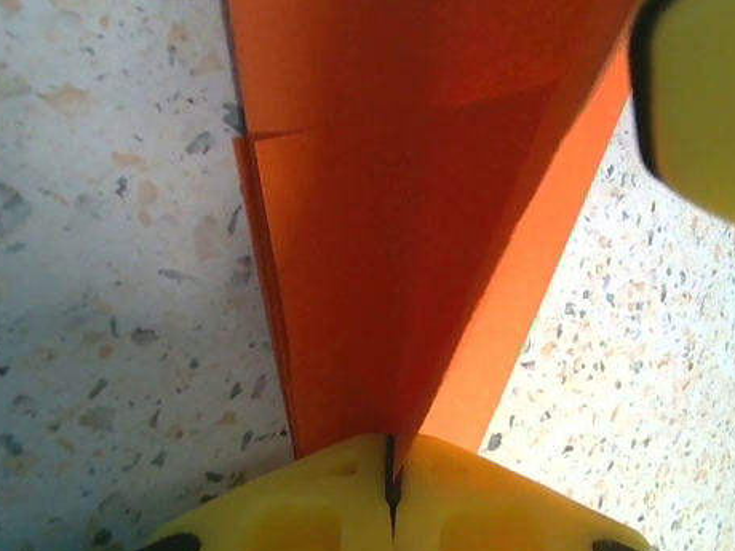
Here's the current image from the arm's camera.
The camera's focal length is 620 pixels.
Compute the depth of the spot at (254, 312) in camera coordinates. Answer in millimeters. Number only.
81
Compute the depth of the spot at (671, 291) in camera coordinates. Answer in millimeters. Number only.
150
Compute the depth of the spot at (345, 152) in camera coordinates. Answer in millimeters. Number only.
83
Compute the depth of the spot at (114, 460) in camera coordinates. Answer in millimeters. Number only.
73
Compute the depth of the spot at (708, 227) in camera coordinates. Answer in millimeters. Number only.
158
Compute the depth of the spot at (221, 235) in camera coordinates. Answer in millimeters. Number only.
77
